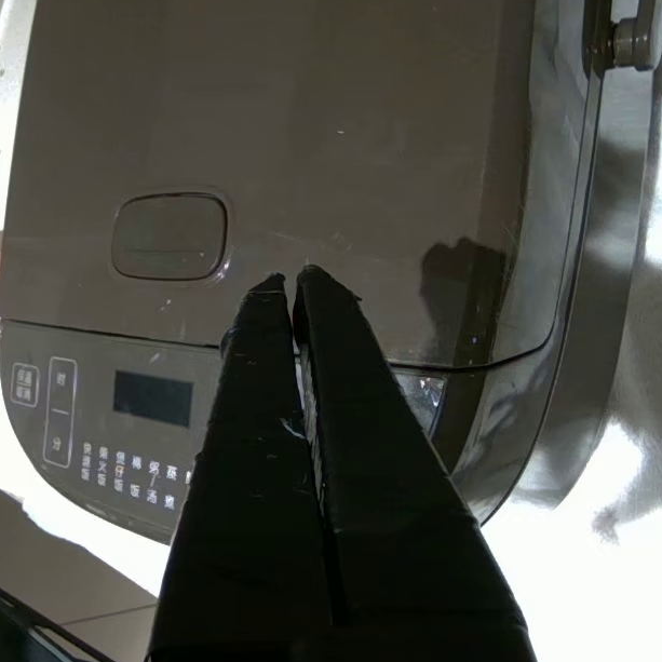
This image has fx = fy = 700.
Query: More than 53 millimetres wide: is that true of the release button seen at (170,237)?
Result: No
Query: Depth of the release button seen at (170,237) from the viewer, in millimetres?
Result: 263 millimetres
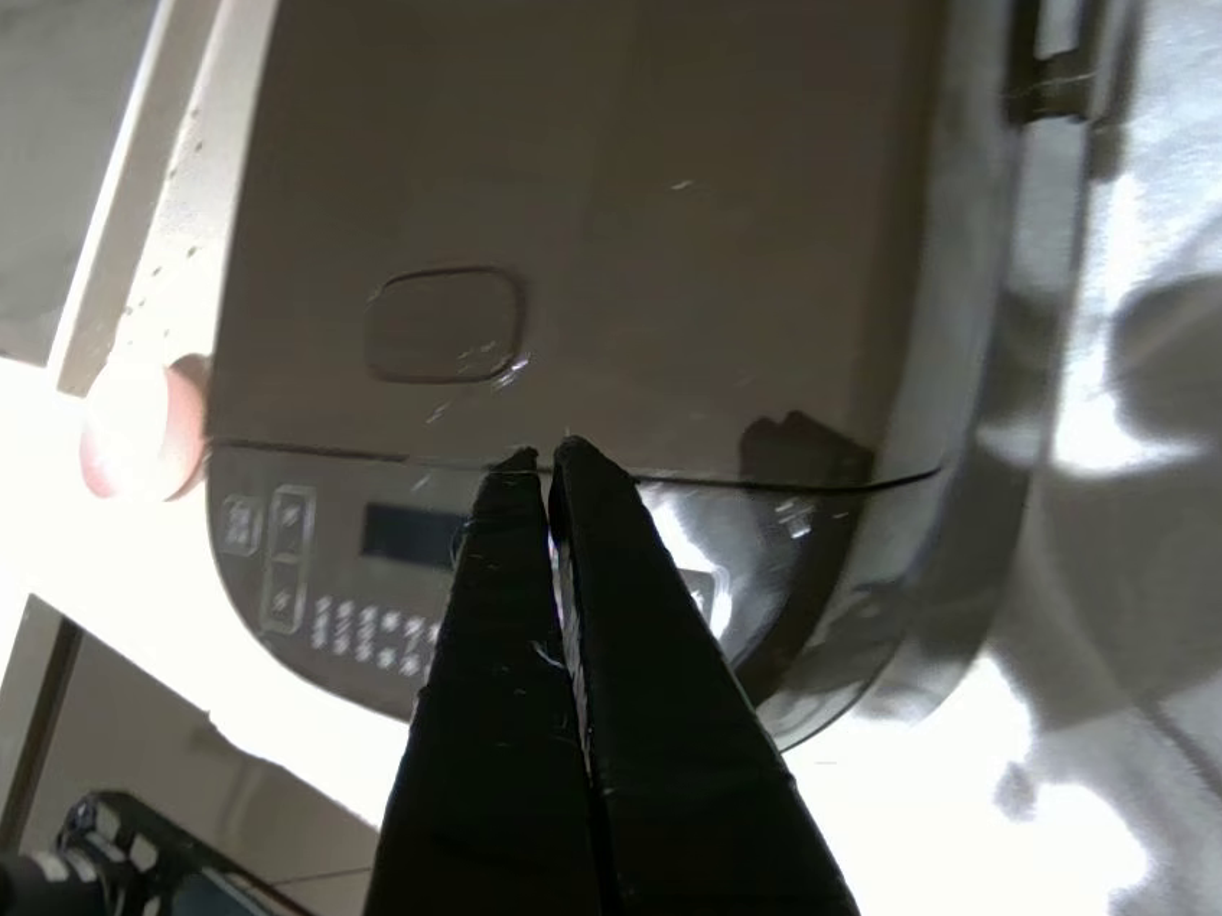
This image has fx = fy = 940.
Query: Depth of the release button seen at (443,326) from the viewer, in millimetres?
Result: 268 millimetres
